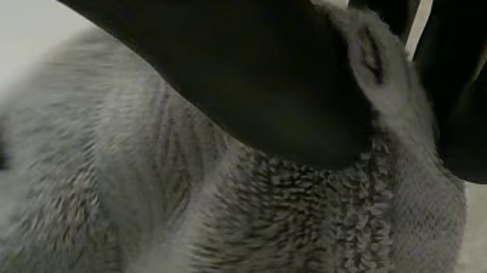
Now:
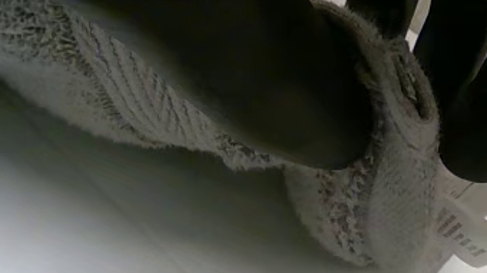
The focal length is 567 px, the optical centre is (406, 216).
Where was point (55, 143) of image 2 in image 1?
out of view
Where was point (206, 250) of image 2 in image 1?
out of view
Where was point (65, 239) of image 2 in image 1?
out of view
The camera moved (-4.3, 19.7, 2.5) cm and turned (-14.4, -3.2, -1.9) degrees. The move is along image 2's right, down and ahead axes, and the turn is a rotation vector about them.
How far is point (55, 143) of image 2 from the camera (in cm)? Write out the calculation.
Same point in image 1: out of view, so can't triangulate
Depth by eye ≈ 21.7 cm
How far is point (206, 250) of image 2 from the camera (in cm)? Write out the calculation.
Same point in image 1: out of view, so can't triangulate
Depth by eye ≈ 21.0 cm
